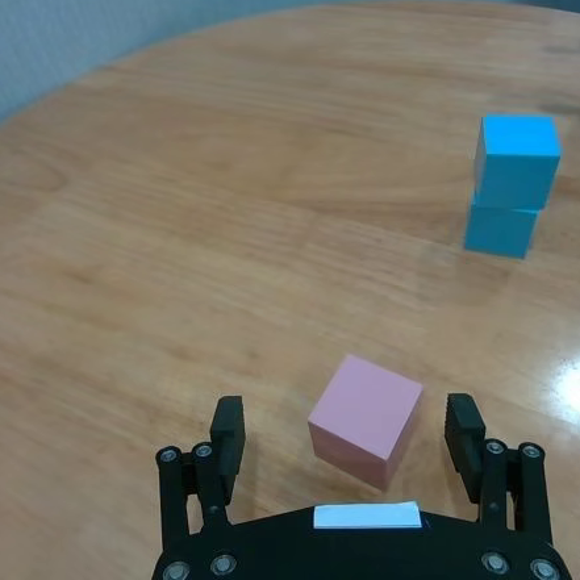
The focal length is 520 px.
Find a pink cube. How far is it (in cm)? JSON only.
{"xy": [364, 420], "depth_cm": 17.1}
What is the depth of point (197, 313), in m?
0.249
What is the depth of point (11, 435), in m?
0.212
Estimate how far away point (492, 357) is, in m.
0.218
